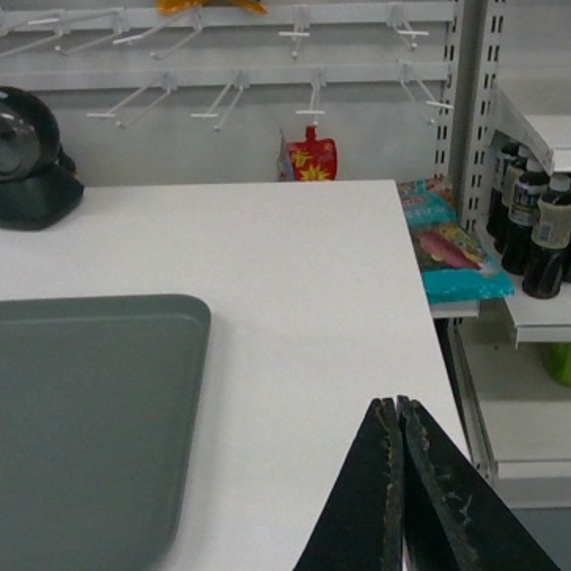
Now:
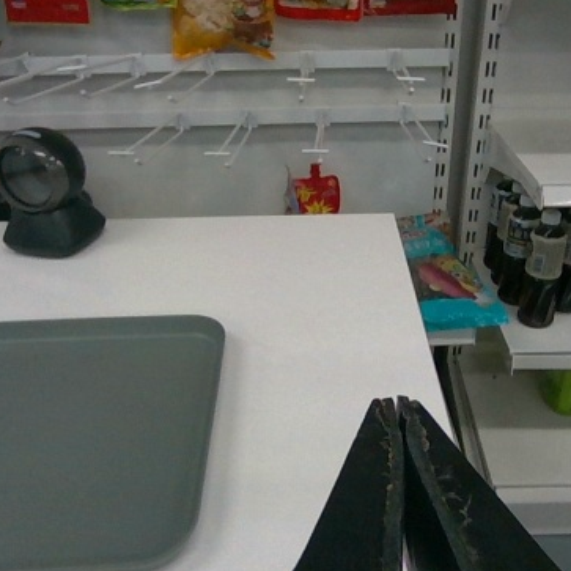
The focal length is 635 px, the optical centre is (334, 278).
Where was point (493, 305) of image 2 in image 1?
[497, 276]
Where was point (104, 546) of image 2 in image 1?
[74, 561]
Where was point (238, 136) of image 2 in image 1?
[228, 96]
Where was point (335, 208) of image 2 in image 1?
[332, 174]
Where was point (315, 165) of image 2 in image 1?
[310, 128]
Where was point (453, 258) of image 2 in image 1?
[456, 226]
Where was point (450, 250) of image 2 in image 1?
[452, 218]
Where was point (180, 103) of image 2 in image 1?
[165, 61]
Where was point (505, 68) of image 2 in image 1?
[513, 23]
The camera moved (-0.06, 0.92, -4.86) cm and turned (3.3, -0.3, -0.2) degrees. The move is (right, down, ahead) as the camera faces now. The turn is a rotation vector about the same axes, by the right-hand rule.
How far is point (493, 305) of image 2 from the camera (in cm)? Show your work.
Same point in image 1: (497, 276)
Lens distortion: small
Corrected for the turn = (497, 276) rotated by (-3.3, 0.3, 0.2) degrees = (501, 313)
Parallax in x = 501 - 493 = 8 px, too small to triangulate
Estimated depth ≈ 99.6 cm
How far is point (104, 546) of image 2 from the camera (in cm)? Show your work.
Same point in image 1: (74, 561)
Lens distortion: small
Corrected for the turn = (74, 561) rotated by (-3.3, 0.3, 0.2) degrees = (70, 604)
Parallax in y = 604 - 546 = 58 px
Pixels from centre = 604 - 278 = 326 px
Depth = (focal length · move down - pixels from centre · move ahead) / parallax = (635 · 0.92 - 326 · (-4.86)) / 58 = (584.2 - (-1584.36)) / 58 = 2168.56 / 58 = 37.4 cm
